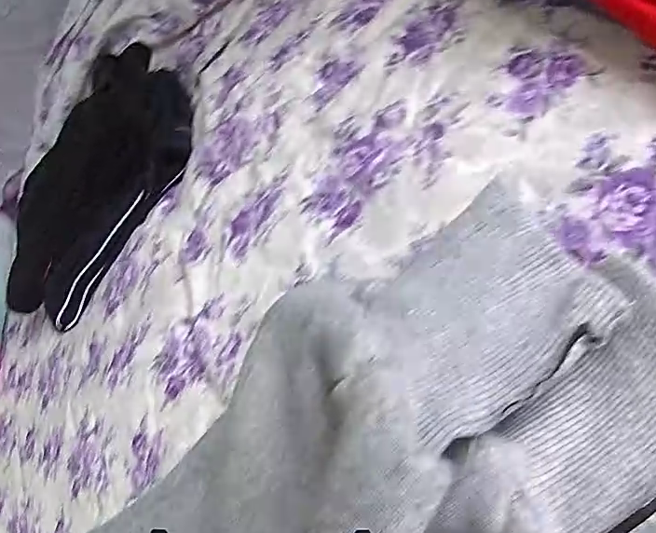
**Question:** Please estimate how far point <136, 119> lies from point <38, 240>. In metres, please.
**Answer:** 0.185 m

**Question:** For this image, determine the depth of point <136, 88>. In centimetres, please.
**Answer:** 50.0 cm

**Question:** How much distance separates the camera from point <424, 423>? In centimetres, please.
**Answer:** 15.6 cm

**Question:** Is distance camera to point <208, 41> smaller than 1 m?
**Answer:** yes

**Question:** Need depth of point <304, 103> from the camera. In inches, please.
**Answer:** 14.9 in

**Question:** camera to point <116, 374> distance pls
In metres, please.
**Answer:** 0.410 m

